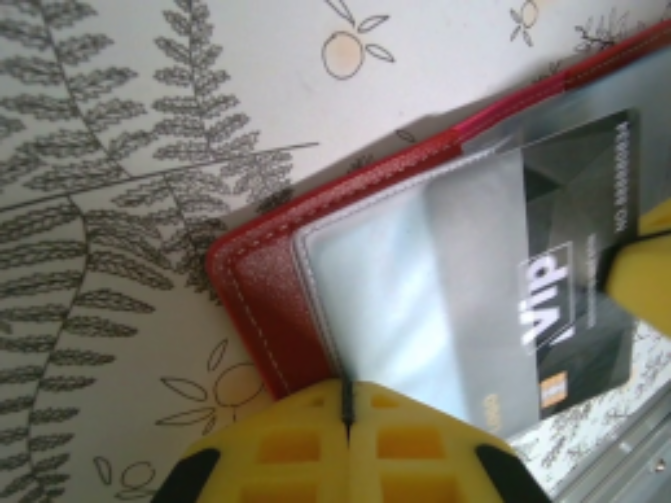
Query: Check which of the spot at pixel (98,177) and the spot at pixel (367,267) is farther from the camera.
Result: The spot at pixel (367,267)
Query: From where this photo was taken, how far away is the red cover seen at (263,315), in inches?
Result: Approximately 3.0 in
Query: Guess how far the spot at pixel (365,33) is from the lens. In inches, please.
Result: Approximately 2.9 in
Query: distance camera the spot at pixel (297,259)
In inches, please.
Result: Approximately 3.0 in
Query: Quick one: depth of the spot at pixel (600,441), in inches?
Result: Approximately 8.6 in
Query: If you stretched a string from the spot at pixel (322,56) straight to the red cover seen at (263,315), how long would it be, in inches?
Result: Approximately 1.9 in
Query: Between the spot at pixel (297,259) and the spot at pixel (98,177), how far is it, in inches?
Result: Approximately 1.4 in
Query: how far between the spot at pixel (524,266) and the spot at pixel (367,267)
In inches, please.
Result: Approximately 1.7 in
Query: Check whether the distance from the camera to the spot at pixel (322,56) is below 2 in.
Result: No
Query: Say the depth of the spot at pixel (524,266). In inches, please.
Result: Approximately 3.9 in
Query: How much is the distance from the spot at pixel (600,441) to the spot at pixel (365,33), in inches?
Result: Approximately 9.7 in
